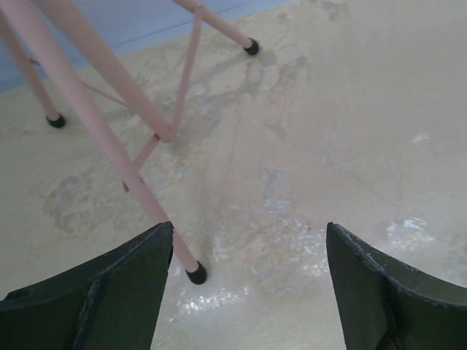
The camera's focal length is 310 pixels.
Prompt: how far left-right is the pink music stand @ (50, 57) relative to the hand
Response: Left: 10.9 cm

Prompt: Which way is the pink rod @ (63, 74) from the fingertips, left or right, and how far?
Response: Left: 10.7 cm

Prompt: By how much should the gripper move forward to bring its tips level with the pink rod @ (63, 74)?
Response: 8.2 cm

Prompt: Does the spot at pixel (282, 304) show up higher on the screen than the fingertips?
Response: No

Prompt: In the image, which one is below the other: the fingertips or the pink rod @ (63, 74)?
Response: The fingertips

